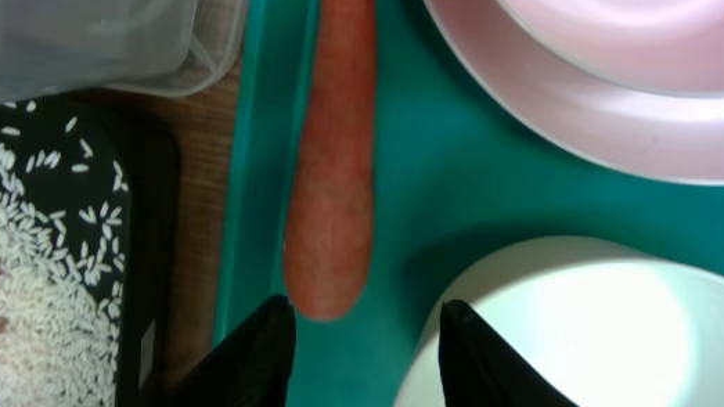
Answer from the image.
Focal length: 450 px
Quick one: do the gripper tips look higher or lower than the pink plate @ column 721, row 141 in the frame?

Lower

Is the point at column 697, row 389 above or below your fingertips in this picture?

Below

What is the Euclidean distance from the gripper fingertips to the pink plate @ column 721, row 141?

Around 4.7 in

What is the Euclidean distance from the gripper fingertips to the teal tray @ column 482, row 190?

Around 3.0 in

